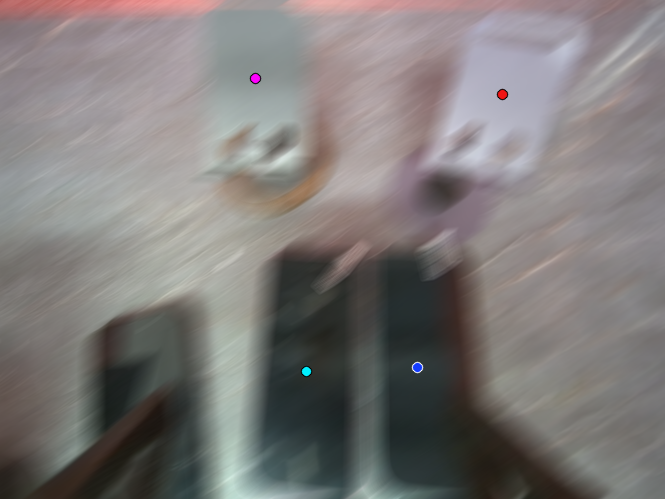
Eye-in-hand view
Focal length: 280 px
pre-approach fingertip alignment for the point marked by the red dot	right by 119 millimeters, up by 86 millimeters
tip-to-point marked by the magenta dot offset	left by 30 millimeters, up by 94 millimeters, forward by 146 millimeters
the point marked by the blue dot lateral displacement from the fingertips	right by 77 millimeters
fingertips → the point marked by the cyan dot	103 millimeters
